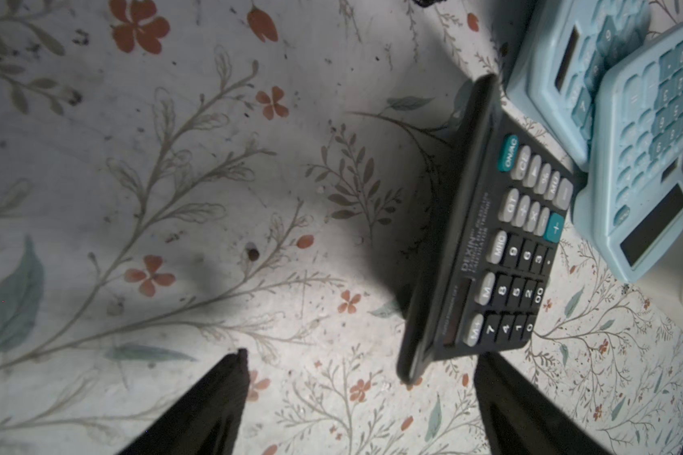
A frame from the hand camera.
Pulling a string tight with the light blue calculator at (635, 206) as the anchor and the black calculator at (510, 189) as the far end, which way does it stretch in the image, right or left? left
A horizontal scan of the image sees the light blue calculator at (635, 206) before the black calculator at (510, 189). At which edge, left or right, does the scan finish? left
